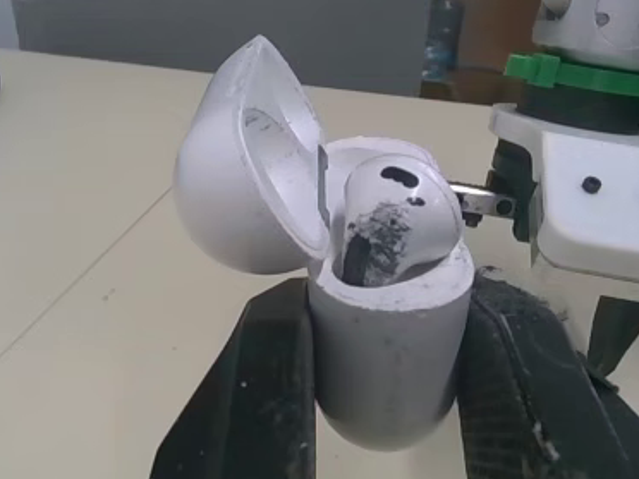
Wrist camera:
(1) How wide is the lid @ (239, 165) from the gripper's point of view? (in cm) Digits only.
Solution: 1.8
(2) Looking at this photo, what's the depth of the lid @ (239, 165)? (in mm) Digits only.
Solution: 76
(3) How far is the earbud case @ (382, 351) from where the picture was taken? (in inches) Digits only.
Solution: 3.1
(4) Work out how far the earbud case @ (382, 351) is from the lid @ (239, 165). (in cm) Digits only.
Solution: 2.7
